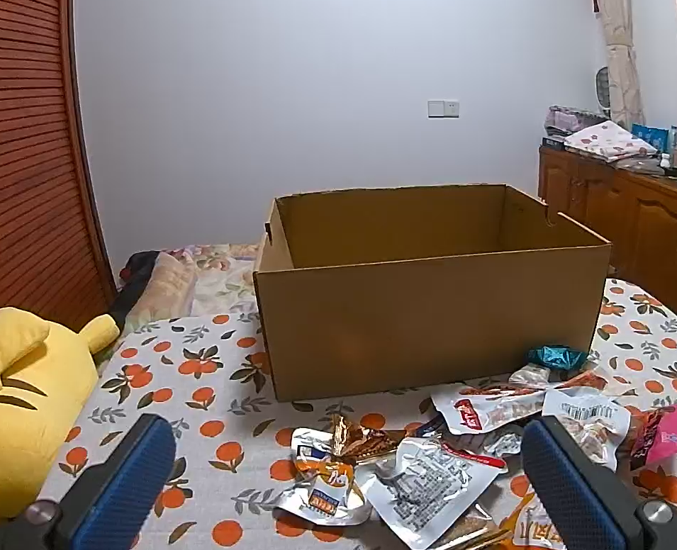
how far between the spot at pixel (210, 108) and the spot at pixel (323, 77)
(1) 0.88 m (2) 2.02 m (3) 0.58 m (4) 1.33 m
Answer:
(3) 0.58 m
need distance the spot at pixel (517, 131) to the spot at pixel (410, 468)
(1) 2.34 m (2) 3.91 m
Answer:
(1) 2.34 m
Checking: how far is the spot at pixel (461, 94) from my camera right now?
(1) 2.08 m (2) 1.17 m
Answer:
(1) 2.08 m
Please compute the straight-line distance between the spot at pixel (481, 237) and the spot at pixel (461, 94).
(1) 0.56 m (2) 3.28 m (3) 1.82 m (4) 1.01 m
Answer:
(3) 1.82 m
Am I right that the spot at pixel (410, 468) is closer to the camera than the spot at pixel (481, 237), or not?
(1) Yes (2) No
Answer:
(1) Yes
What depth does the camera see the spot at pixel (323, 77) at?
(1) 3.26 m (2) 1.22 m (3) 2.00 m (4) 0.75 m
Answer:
(3) 2.00 m
